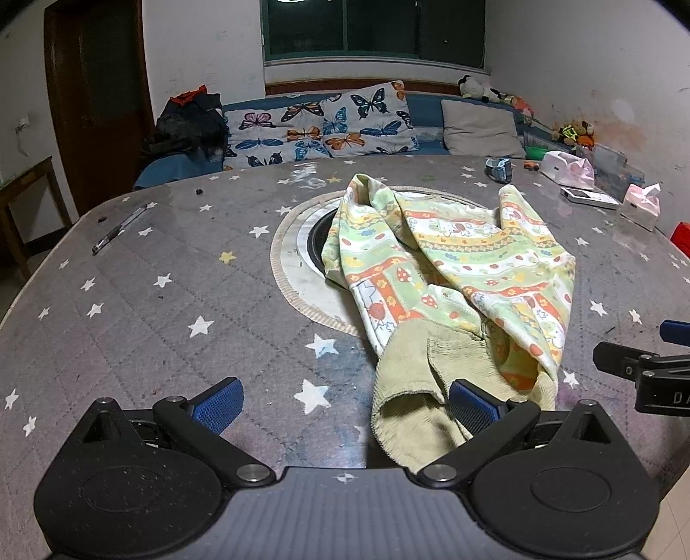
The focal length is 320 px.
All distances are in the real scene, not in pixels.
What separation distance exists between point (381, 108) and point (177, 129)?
3.956 ft

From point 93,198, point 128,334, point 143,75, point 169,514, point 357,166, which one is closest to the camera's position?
point 169,514

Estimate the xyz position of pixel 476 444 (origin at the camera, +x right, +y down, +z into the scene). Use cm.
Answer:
(3.2, 3.5, 7.0)

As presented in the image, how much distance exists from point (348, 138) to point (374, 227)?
5.575 ft

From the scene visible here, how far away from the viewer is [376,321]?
223 millimetres

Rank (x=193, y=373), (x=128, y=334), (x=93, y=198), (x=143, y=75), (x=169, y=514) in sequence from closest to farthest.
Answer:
1. (x=169, y=514)
2. (x=193, y=373)
3. (x=128, y=334)
4. (x=143, y=75)
5. (x=93, y=198)

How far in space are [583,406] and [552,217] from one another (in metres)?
0.447

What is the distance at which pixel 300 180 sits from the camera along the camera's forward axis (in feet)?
1.670

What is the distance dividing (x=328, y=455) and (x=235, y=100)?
7.269 feet

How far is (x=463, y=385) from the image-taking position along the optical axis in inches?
4.92

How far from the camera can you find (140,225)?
1.369 feet

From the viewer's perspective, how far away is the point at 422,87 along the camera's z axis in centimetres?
204.0

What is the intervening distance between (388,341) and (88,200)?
2.743 meters

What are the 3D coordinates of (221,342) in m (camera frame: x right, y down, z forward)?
(-0.100, 0.031, 0.240)

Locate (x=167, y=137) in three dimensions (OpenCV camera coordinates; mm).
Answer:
(-865, -800, 1212)

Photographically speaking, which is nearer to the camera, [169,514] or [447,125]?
[169,514]

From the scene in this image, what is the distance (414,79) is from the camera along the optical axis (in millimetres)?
2172

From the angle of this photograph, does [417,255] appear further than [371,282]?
Yes

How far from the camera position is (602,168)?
129.9 centimetres

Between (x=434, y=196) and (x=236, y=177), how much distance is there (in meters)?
0.357

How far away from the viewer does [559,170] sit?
0.545 m

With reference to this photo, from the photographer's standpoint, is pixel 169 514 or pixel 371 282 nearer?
pixel 169 514

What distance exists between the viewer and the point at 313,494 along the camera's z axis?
5.4 cm
